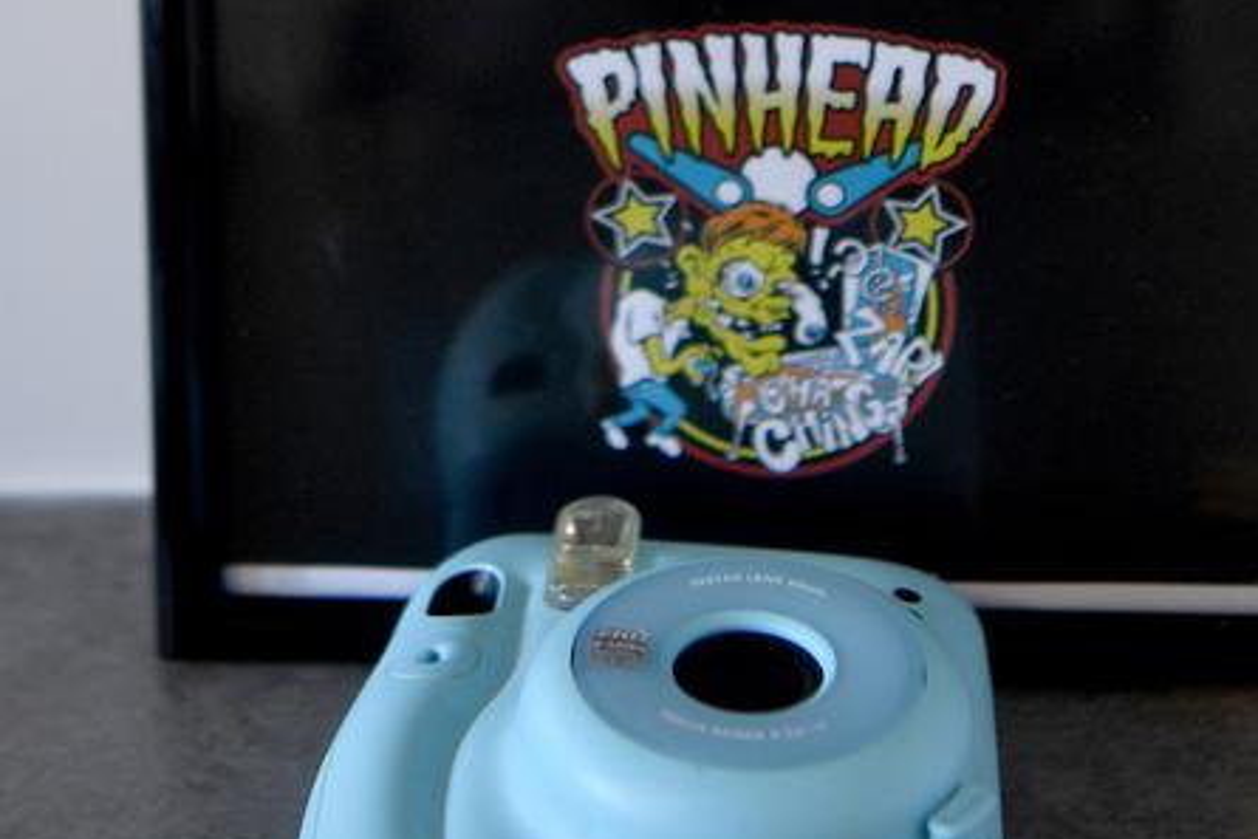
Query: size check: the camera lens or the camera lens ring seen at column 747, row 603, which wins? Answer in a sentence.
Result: Regardless of how they appear in the image, the bigger of the camera lens and the camera lens ring seen at column 747, row 603 is the camera lens ring.
